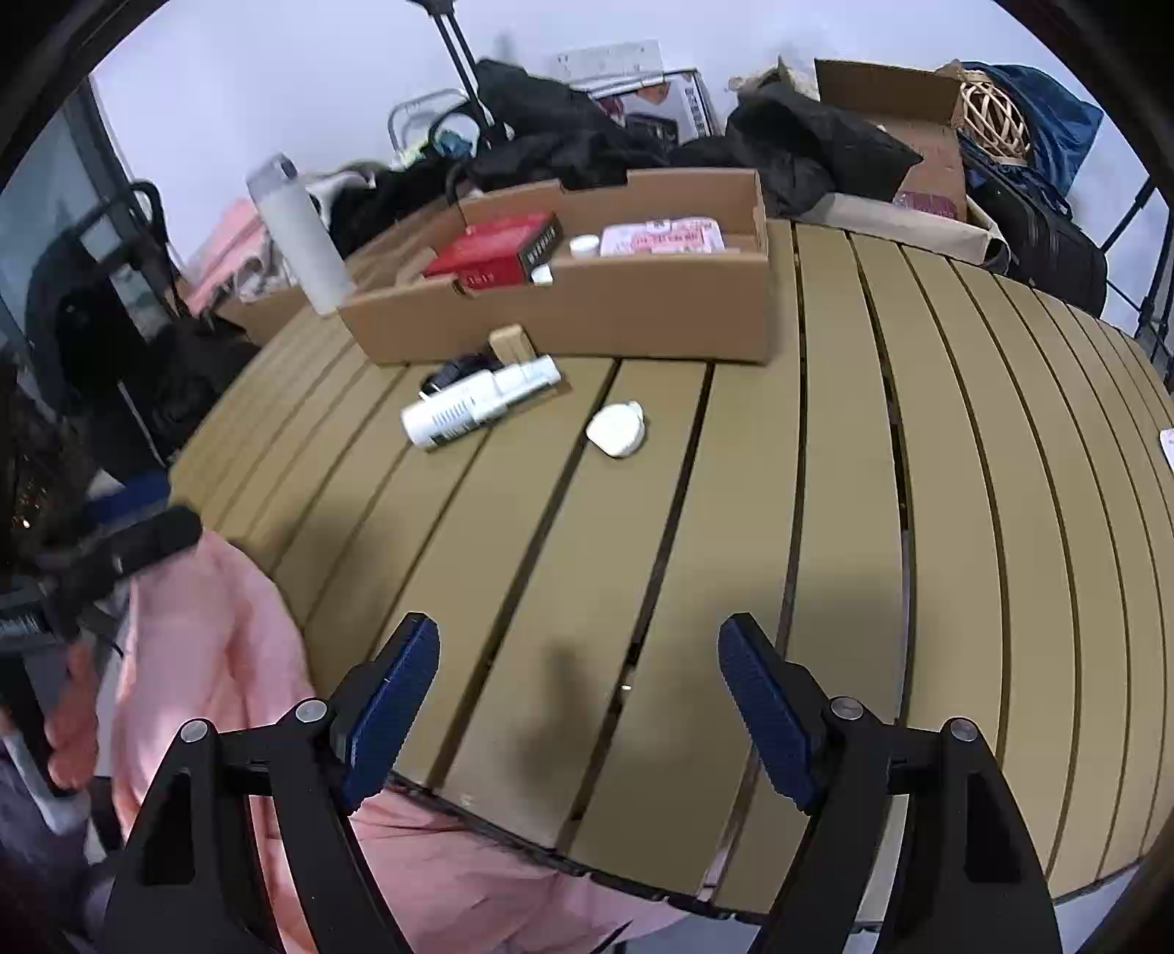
How far is the tall grey bottle @ 296,230 from the small white case @ 617,430? Give it in inches. A rough figure will do. Reply in plain English. It comes to 19 inches.
Distance, the small wooden block @ 511,340 to the white bottle @ 469,407? Give it in inches. A rough figure will do. Reply in plain English. Roughly 2 inches.
How far would I have to move to get from the pink packet @ 658,238 to the red box @ 500,245 in a straight line? Give it in inches. A rough figure will do. Reply in plain English. I'd say 6 inches.
narrower than 3 inches, the small white case @ 617,430? yes
